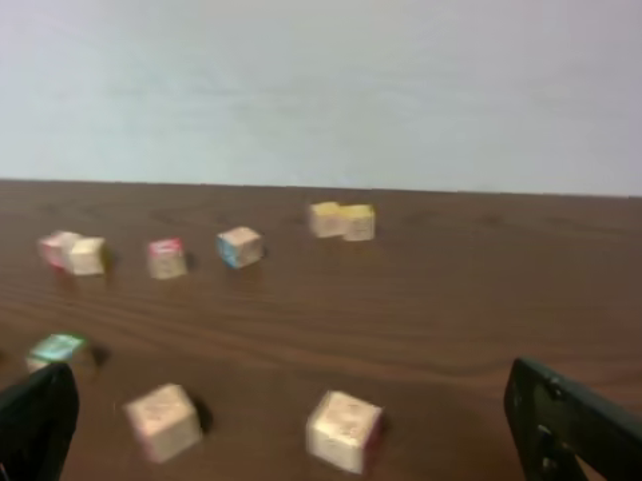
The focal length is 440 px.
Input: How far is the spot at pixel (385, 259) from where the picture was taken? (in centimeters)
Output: Maybe 45.8cm.
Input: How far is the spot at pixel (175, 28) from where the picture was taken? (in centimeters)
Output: Maybe 54.5cm.
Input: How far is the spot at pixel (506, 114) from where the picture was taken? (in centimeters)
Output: Maybe 53.6cm.
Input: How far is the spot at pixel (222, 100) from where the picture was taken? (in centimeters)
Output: Maybe 58.3cm.
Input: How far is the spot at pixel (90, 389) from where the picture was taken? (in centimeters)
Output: Maybe 31.4cm.
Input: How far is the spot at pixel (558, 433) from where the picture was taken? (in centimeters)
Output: Maybe 7.9cm.
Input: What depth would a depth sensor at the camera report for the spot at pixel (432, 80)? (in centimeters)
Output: Around 53.0cm.
